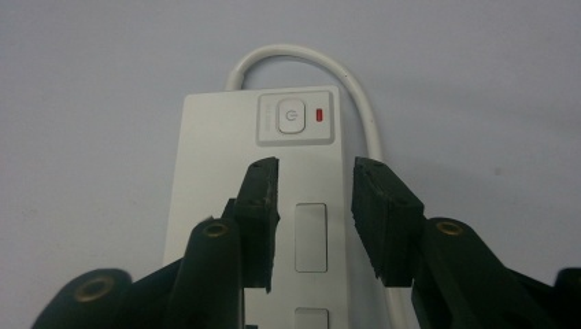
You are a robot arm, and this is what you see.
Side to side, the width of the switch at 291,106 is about 1.4 cm.
